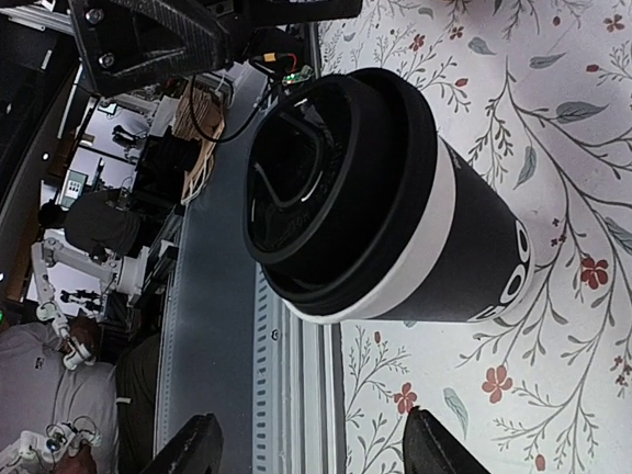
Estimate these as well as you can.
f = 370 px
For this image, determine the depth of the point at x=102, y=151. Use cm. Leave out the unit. 302.6
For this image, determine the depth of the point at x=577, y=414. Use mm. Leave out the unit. 127
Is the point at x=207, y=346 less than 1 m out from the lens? yep
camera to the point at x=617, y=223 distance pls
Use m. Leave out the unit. 0.136
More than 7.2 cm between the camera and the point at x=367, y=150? yep
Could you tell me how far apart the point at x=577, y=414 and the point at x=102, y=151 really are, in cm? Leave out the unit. 368.1
